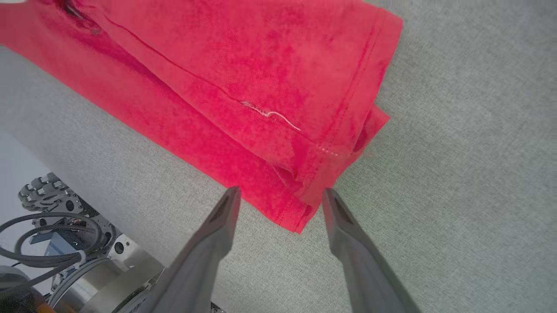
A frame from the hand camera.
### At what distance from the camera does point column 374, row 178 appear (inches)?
6.0in

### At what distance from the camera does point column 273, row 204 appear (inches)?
6.5in

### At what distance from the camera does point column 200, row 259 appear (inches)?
2.7in

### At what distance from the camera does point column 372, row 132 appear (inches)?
5.4in

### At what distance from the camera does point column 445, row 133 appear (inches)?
5.7in

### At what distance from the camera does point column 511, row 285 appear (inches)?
5.9in

